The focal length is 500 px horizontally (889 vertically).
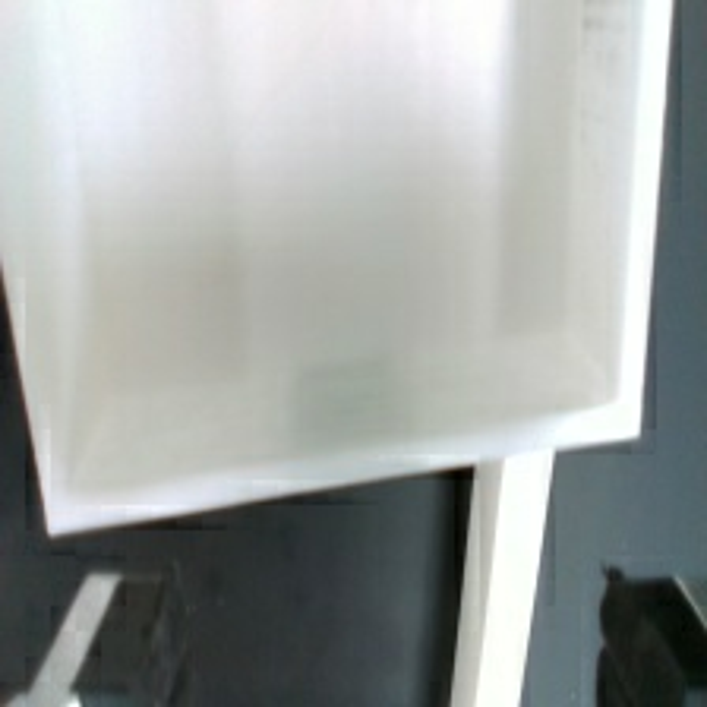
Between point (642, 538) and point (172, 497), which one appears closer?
point (172, 497)

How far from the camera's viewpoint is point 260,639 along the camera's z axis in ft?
0.81

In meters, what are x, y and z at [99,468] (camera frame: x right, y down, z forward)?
(-0.052, 0.014, 0.101)

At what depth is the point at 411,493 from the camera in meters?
0.24

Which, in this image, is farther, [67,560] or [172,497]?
[67,560]

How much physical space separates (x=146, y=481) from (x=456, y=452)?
0.202 feet

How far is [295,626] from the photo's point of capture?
247mm

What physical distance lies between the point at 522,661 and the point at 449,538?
0.04 meters

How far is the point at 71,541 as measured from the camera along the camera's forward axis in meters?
0.23

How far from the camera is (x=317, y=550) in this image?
24.0 centimetres

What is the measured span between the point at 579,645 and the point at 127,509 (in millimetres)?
240

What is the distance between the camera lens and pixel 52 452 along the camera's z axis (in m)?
0.09

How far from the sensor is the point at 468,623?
0.788ft

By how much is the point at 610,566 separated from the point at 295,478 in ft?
0.70

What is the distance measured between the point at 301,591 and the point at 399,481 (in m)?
0.06

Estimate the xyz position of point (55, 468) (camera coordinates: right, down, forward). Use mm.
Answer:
(-57, 13, 94)

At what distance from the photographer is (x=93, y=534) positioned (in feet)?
0.75

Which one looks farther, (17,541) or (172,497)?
(17,541)

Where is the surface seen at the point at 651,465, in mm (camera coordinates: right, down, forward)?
(142, 32, 242)

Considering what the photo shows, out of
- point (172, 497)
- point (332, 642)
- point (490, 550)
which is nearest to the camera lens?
point (172, 497)

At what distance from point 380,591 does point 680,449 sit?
0.15 m

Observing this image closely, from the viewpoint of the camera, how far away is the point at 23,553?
22.7 centimetres

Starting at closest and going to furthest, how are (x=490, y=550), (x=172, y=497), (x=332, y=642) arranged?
1. (x=172, y=497)
2. (x=490, y=550)
3. (x=332, y=642)
